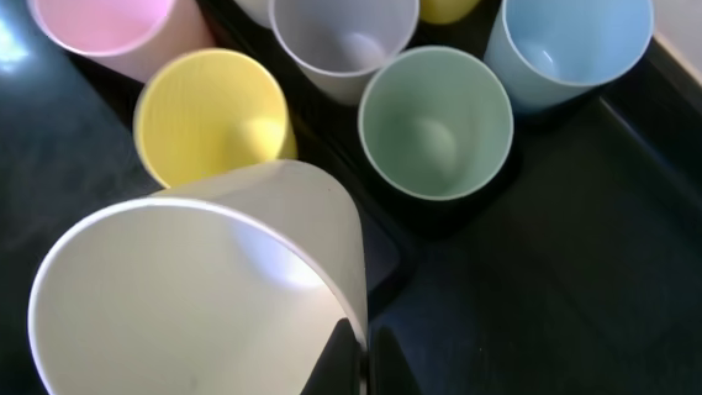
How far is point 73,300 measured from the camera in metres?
0.090

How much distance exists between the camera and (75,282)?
0.294 ft

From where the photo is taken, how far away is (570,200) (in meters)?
0.283

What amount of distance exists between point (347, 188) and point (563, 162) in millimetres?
157

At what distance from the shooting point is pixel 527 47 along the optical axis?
27.8cm

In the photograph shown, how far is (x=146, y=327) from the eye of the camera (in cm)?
10.9

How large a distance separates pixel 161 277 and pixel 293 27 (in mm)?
179

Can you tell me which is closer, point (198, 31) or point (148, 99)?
point (148, 99)

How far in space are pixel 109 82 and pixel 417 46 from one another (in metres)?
0.234

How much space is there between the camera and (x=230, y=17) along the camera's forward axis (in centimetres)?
31.2

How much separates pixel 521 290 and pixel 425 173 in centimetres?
10.6

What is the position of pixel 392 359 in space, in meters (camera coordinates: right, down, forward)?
(0.008, 0.031, 0.077)

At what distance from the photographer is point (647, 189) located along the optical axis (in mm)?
280

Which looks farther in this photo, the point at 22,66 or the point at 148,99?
the point at 22,66

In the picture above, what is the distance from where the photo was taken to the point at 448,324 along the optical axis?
27.7 cm

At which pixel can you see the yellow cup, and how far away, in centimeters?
[210,112], 24.3 centimeters

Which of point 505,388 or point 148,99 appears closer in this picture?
point 148,99

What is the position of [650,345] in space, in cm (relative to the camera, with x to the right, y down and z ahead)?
(20.7, 10.2, 26.9)
